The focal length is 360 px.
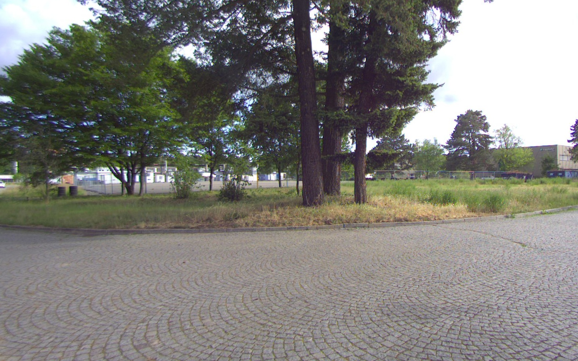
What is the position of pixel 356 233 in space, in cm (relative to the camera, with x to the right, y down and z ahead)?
(176, 130, 925)

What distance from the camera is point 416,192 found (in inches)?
675

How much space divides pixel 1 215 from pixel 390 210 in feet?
46.1

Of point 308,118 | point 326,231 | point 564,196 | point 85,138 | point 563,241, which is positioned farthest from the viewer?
point 85,138

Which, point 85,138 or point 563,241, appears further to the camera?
point 85,138

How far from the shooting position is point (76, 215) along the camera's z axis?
13048mm

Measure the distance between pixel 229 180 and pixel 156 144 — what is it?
25.3 feet

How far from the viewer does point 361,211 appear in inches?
474

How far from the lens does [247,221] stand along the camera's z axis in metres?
11.3

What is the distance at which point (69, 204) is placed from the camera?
16175mm

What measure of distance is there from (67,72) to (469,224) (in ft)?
78.2

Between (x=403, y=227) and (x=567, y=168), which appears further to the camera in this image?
(x=567, y=168)

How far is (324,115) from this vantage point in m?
12.3

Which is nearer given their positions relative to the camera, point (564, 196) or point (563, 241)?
point (563, 241)

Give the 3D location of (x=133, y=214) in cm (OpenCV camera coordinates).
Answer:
(-541, 114, 1311)

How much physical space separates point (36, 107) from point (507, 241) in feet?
80.5

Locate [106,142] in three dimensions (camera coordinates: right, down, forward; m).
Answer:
(-10.41, -2.11, 21.48)

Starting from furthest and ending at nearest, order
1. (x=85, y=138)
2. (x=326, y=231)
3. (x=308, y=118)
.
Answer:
(x=85, y=138), (x=308, y=118), (x=326, y=231)

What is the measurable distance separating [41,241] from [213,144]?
2247 cm

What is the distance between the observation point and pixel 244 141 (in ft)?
41.7

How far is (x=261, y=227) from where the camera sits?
11.2 m

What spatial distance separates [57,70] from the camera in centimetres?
2435

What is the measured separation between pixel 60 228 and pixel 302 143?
8222 millimetres
